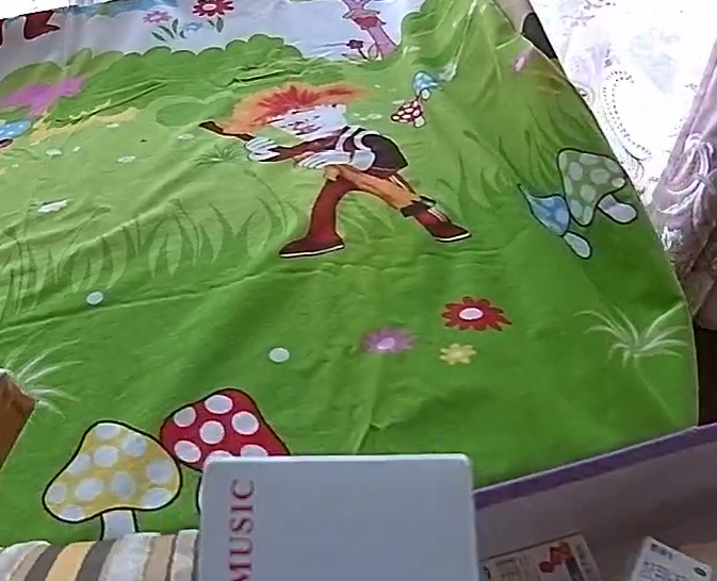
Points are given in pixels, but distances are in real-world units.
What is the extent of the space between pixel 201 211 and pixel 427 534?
373mm

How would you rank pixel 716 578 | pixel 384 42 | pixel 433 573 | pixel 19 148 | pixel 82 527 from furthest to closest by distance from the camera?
pixel 384 42 → pixel 19 148 → pixel 716 578 → pixel 82 527 → pixel 433 573

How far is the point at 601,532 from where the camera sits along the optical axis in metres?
0.324

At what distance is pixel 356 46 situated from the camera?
0.638m

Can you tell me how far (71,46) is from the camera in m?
0.641

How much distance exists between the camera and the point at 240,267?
1.262 feet

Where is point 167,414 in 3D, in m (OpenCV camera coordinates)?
(-0.091, 0.057, 0.300)

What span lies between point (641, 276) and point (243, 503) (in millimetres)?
339

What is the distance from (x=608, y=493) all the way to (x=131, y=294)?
0.929 feet

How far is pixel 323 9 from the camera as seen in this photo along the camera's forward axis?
68.0 cm

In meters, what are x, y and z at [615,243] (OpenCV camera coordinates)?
(0.157, -0.034, 0.382)

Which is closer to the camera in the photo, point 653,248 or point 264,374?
point 264,374

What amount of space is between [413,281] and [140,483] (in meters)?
0.190

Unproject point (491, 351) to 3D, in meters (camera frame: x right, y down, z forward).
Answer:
(0.069, 0.030, 0.333)

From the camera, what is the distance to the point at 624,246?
14.96 inches

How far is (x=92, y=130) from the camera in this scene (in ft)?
1.754

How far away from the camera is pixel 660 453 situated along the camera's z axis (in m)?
0.287

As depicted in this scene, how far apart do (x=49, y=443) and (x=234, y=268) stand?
0.489ft

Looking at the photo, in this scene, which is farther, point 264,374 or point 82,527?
point 264,374

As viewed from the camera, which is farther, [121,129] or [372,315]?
[121,129]

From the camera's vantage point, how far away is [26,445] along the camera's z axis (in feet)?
0.937

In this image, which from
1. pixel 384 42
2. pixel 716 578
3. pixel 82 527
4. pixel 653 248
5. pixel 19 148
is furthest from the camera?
pixel 384 42
